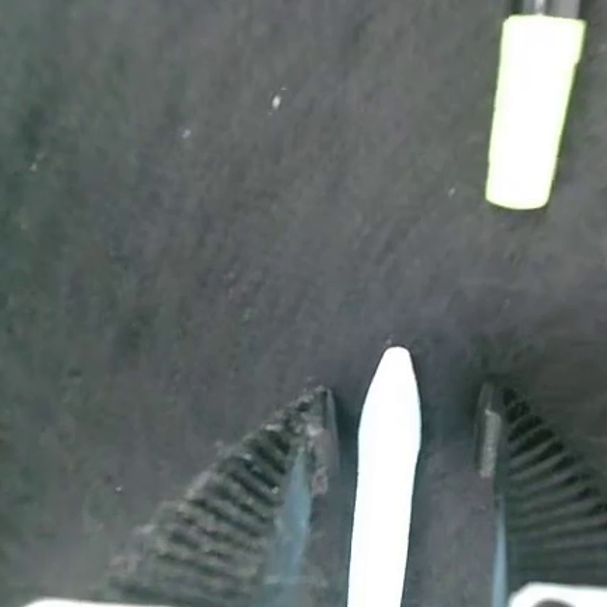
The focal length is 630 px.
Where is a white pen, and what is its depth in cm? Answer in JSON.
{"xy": [385, 479], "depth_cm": 12.0}
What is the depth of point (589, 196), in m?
0.102
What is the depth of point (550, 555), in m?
0.087
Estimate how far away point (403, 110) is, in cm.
9.8
